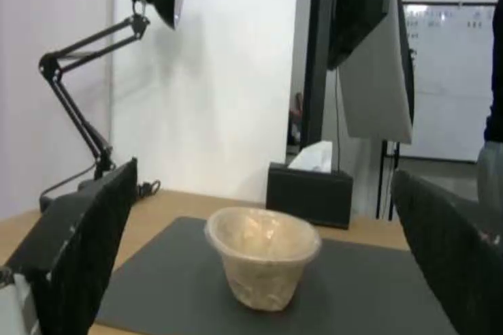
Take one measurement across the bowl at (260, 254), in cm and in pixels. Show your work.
True span ≈ 13.2 cm
Opposite edges: (206, 223), (300, 277)
Span in pixels = √((300 - 206)² + (277 - 223)²) = 108 px
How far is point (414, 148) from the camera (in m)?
2.771
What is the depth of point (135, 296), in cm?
43.2
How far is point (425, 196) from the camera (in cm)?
10.8
